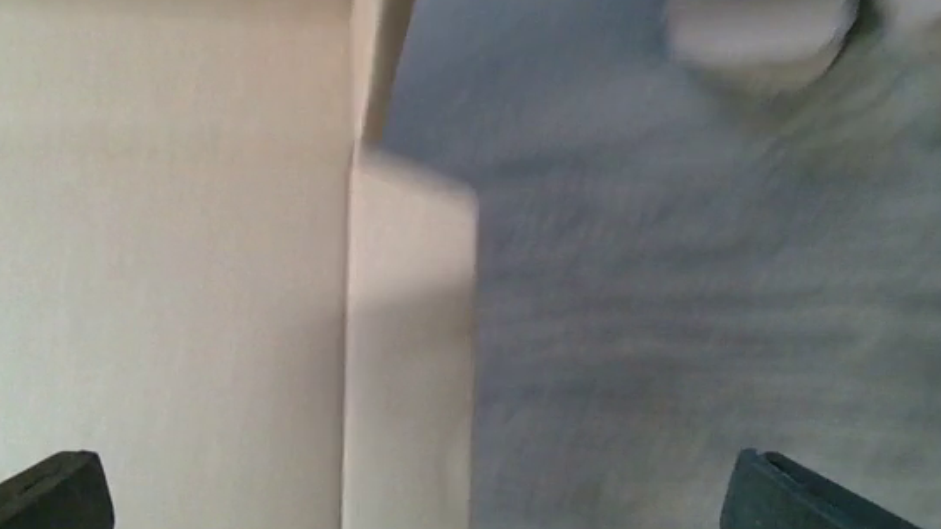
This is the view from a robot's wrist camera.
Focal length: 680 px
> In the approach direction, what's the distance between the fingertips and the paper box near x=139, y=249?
6.1 centimeters
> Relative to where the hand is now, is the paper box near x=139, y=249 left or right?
left
